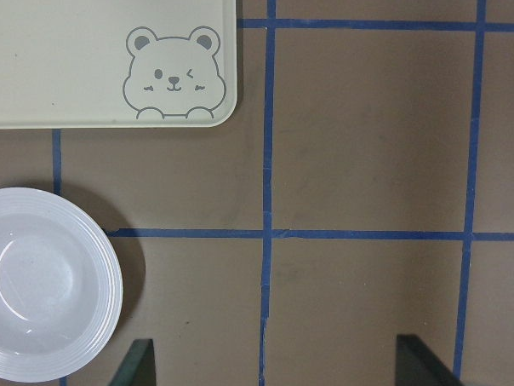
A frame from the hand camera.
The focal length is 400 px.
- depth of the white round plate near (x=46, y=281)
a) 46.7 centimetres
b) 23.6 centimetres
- a)
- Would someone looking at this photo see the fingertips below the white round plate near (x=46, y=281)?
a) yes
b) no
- a)
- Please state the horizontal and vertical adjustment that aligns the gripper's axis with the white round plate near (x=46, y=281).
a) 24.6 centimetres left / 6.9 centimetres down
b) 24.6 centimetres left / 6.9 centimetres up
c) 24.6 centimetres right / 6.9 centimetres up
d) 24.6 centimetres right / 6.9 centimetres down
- a)
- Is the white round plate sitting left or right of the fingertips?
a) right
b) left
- b)
